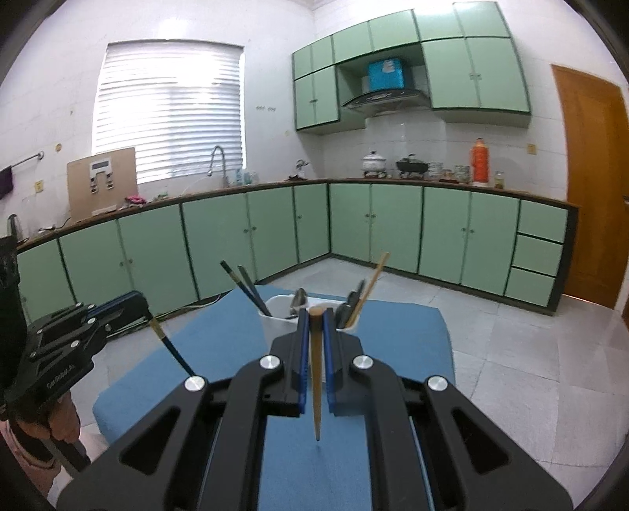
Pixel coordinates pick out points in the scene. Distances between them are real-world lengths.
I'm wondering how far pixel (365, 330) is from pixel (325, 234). 189 centimetres
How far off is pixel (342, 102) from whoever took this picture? 198 centimetres
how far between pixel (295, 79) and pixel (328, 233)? 182 centimetres
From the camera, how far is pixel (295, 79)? 218 centimetres
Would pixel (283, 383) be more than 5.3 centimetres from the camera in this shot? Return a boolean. True
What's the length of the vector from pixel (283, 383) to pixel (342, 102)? 246 centimetres
